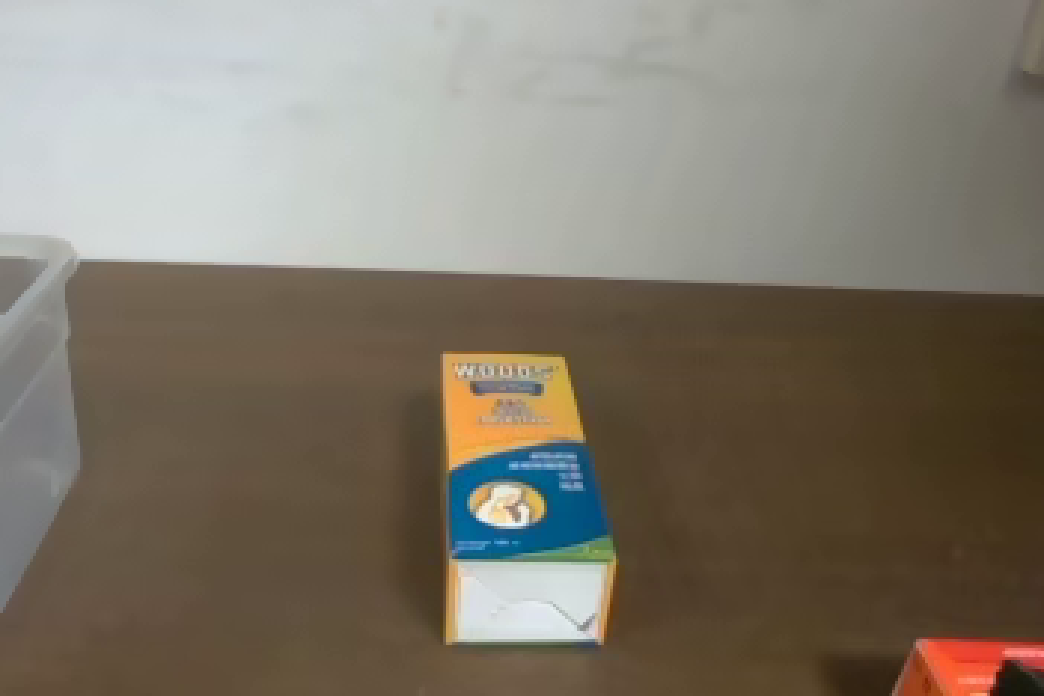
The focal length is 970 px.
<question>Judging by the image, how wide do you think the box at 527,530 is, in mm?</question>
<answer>56 mm</answer>
